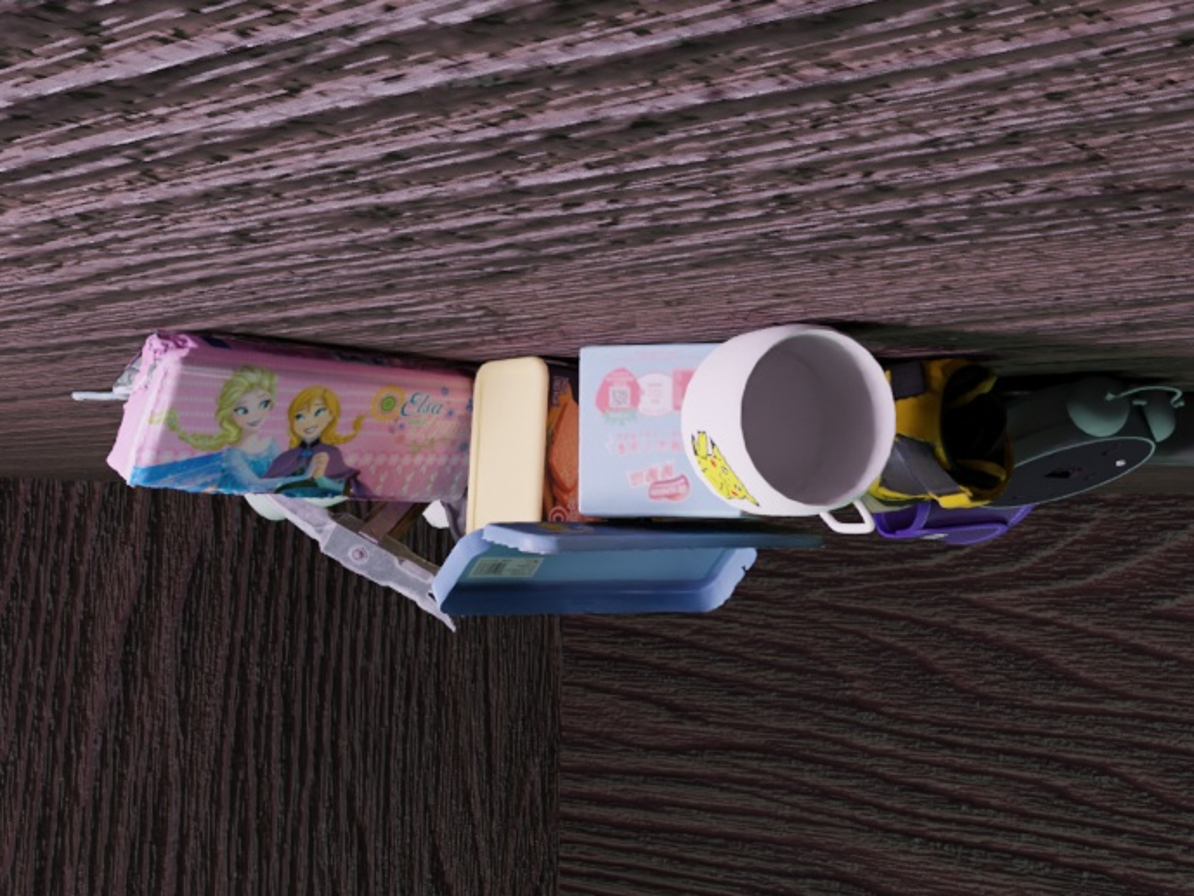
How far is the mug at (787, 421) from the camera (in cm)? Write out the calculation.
Endpoints: (680, 421), (896, 421)
Physical size ~ 10.8 cm
Size in pixels = 896 - 680 = 216 px
Focal length ~ 1590 px
Depth = focal length * physical size / size in pixels = 1590 * 10.8 / 216 = 79.5 cm
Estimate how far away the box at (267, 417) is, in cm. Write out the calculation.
Endpoints: (121, 408), (469, 431)
Physical size ~ 20.2 cm
Size in pixels = sqrt((469 - 121)**2 + (431 - 408)**2) = 349 px
Depth = focal length * physical size / size in pixels = 1590 * 20.2 / 349 = 92.0 cm
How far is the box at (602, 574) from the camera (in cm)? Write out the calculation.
Endpoints: (450, 549), (818, 545)
Physical size ~ 20.9 cm
Size in pixels = sqrt((818 - 450)**2 + (549 - 545)**2) = 368 px
Depth = focal length * physical size / size in pixels = 1590 * 20.9 / 368 = 90.3 cm
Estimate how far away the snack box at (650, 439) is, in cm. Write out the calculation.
Endpoints: (661, 344), (661, 518)
Physical size ~ 9.8 cm
Size in pixels = 518 - 344 = 174 px
Depth = focal length * physical size / size in pixels = 1590 * 9.8 / 174 = 89.6 cm
